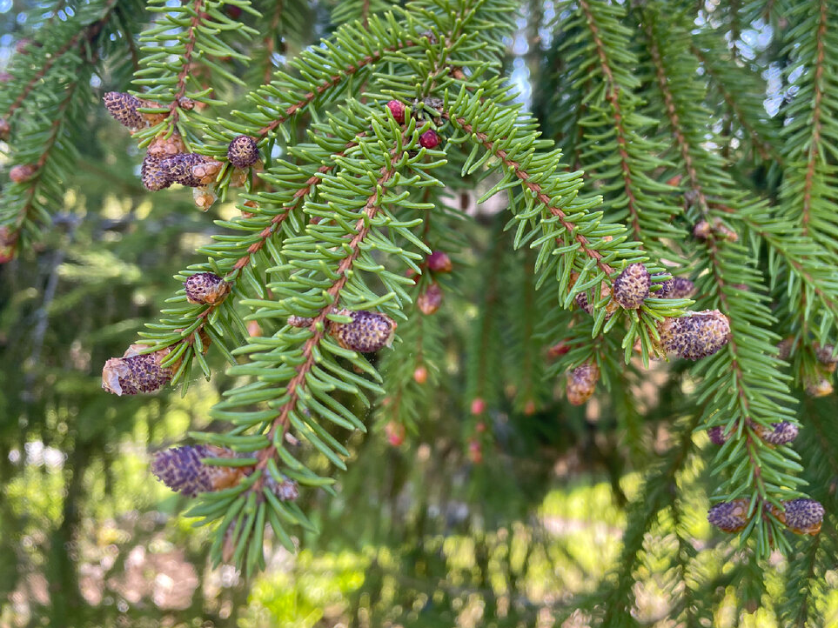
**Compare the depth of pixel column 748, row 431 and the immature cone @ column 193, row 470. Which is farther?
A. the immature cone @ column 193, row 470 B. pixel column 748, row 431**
B.

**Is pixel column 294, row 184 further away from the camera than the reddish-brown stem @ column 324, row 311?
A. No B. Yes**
B.

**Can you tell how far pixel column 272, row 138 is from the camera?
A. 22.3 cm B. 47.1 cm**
A.

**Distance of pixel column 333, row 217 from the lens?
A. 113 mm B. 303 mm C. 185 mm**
C.

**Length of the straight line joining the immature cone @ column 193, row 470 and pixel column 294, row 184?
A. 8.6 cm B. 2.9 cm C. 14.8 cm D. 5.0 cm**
A.

